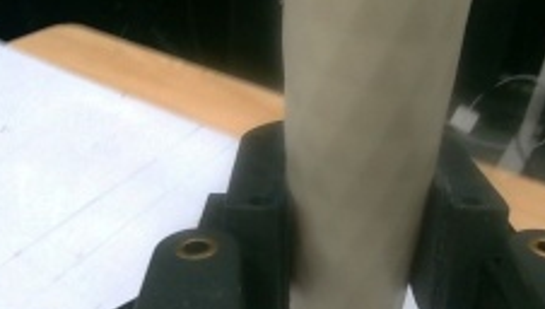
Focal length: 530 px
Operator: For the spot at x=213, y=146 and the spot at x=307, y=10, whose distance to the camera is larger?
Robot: the spot at x=213, y=146
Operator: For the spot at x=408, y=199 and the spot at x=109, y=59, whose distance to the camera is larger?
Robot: the spot at x=109, y=59
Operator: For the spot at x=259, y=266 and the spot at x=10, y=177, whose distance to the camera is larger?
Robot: the spot at x=10, y=177
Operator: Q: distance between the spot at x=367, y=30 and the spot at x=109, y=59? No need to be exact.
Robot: approximately 19 in
